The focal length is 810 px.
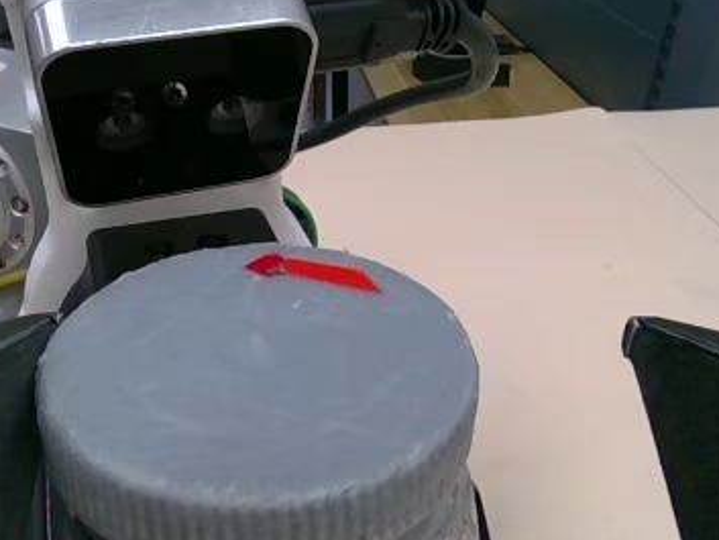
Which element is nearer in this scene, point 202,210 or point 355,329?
point 355,329

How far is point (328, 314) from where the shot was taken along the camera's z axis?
0.307 feet

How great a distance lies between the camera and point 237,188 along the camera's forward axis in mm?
154

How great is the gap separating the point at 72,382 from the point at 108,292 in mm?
19

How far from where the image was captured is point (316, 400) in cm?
8.0

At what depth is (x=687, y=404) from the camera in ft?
0.29

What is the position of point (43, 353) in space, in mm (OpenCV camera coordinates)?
(-35, 9, 87)

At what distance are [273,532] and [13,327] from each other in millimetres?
38

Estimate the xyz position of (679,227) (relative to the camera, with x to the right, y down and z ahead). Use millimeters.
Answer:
(198, -27, 514)

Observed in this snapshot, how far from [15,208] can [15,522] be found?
0.533ft

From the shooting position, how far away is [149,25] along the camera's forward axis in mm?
112

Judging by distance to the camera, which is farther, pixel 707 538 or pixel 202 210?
pixel 202 210

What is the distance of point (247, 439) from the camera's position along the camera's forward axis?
0.244 ft

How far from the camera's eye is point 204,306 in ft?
0.31

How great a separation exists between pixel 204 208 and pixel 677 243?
0.41 meters

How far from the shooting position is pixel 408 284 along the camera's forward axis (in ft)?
0.33

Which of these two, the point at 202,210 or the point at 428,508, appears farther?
the point at 202,210

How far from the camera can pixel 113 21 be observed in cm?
11.0

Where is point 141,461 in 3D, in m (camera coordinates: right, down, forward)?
(-0.020, 0.018, 0.072)

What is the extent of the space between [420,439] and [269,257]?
0.04m
